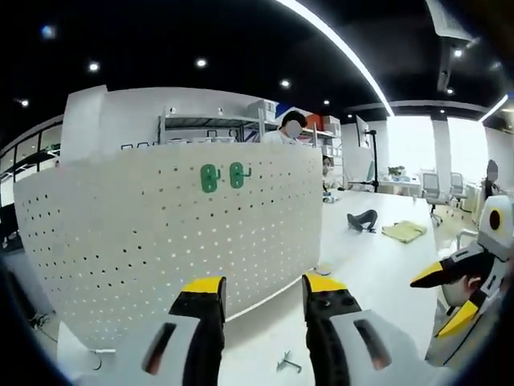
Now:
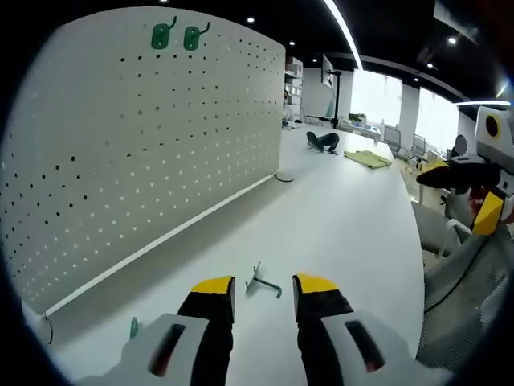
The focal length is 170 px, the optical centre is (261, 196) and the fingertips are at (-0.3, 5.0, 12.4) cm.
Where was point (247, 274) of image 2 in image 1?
[279, 357]
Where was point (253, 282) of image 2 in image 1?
[283, 362]
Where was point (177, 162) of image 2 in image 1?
[220, 272]
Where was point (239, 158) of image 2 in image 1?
[275, 261]
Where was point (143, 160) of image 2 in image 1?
[191, 271]
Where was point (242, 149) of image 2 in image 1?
[278, 254]
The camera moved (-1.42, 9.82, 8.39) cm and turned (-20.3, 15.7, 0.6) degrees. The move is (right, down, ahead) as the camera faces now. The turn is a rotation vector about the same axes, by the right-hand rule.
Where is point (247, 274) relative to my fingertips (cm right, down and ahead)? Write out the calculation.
Same point in image 1: (279, 357)
Lens distortion: too large to triangulate
Estimated depth ≈ 20.9 cm
Right of the camera ≈ -1.8 cm
Down from the camera ≈ 10.3 cm
From the fingertips = (right, down, depth) - fingertips = (-1.8, 10.3, 20.9) - (-0.3, 5.0, 12.4) = (-1.5, 5.3, 8.5) cm
Would closing now pinch that exact spot? no
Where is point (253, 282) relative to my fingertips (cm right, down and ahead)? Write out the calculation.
Same point in image 1: (283, 362)
Lens distortion: too large to triangulate
Estimated depth ≈ 20.0 cm
Right of the camera ≈ -1.0 cm
Down from the camera ≈ 11.1 cm
From the fingertips = (right, down, depth) - fingertips = (-1.0, 11.1, 20.0) - (-0.3, 5.0, 12.4) = (-0.7, 6.1, 7.6) cm
Would closing now pinch that exact spot? no
